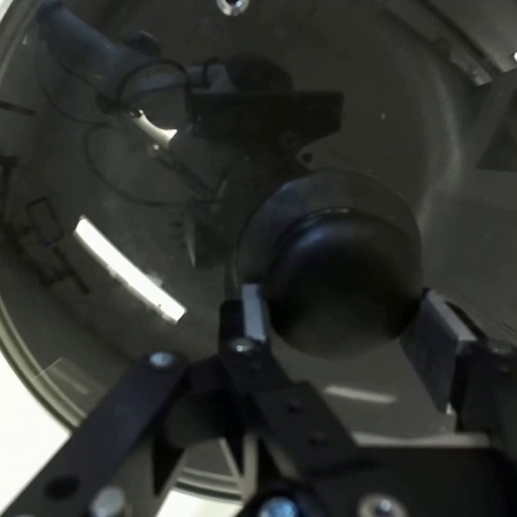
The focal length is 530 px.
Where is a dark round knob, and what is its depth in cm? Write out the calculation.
Pixel: (341, 273)
Edge pixels: (266, 283), (421, 283)
Span in the image = 421 − 266 = 155 px
Physical span ≈ 4.5 cm
Distance = focal length × physical span ÷ span in the image = 530 × 4.5 ÷ 155 = 15.4 cm
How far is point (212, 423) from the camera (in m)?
0.118
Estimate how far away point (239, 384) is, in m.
0.112
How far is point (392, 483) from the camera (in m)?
0.077
